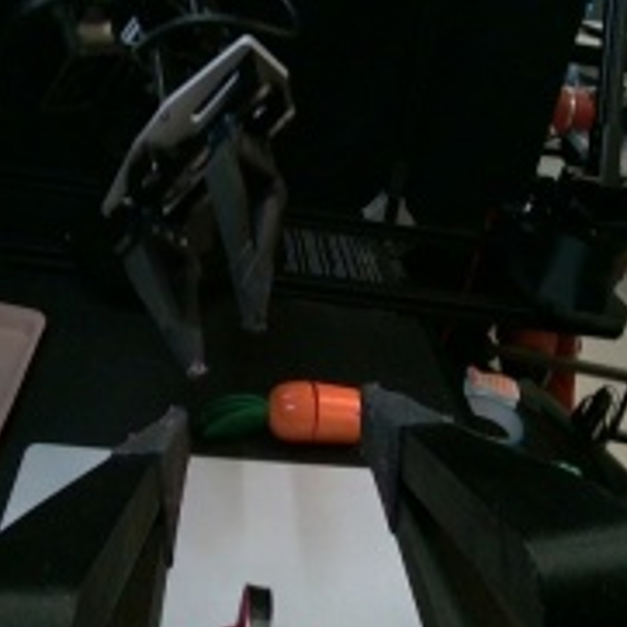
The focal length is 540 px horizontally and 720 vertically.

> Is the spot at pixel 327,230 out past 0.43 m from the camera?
yes
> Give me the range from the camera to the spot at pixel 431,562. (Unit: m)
Estimated at 0.117 m.
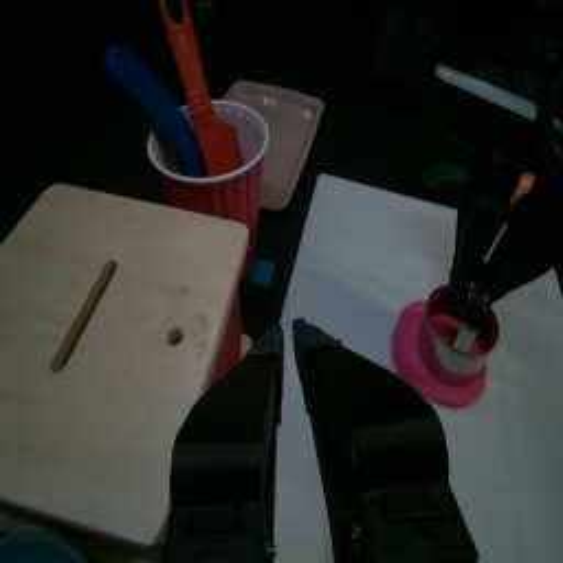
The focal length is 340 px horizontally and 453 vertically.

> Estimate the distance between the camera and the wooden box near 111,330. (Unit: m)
Looks like 0.175 m.
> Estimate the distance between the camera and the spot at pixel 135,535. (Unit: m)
0.131 m from the camera.
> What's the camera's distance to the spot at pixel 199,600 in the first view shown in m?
Approximately 0.304 m.
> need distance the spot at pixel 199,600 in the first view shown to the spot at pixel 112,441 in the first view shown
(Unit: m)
Best guess: 0.121 m.
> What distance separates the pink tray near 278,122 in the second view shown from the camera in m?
The pink tray near 278,122 in the second view shown sits about 0.477 m away.
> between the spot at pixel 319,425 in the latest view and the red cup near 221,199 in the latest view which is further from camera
The red cup near 221,199 in the latest view lies farther out.
